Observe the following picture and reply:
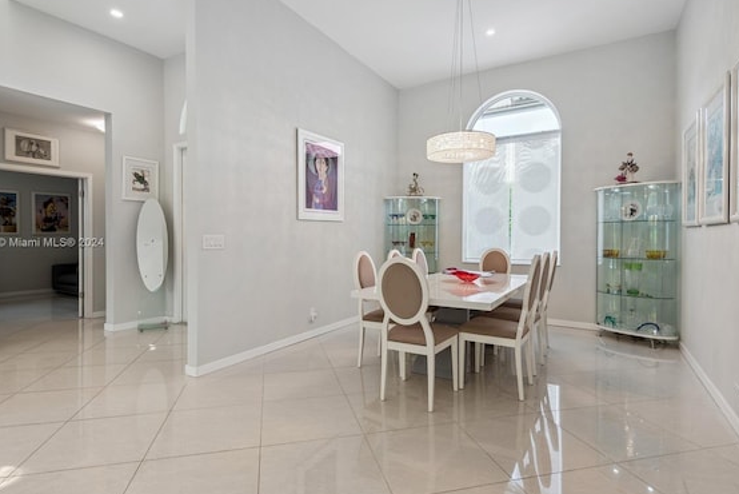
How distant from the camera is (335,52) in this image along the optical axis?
4.72 metres

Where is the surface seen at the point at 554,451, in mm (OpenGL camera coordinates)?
(945, -1050, -2041)

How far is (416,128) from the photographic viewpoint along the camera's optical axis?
19.7ft

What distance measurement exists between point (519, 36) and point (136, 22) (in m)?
4.17

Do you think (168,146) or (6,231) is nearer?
(168,146)

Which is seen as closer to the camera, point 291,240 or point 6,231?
point 291,240

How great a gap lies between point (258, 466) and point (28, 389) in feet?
6.93

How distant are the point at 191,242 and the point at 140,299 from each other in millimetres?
2273

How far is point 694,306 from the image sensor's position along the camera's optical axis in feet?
11.2

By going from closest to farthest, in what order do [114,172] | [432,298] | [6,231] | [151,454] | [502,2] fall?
[151,454]
[432,298]
[502,2]
[114,172]
[6,231]

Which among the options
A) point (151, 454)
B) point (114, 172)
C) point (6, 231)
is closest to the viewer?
point (151, 454)

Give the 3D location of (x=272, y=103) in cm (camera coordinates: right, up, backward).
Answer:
(-95, 140, -378)

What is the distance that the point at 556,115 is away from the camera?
16.4 feet

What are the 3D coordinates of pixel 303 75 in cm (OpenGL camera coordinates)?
(-71, 185, -418)

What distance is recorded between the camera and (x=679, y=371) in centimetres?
330

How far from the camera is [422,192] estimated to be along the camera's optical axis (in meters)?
5.88

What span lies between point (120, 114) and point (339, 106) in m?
2.58

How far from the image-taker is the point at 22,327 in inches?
181

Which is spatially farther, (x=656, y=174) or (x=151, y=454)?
(x=656, y=174)

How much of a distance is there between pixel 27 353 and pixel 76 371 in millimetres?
953

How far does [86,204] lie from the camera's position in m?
5.26

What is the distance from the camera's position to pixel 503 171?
545 centimetres

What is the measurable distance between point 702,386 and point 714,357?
0.33 metres
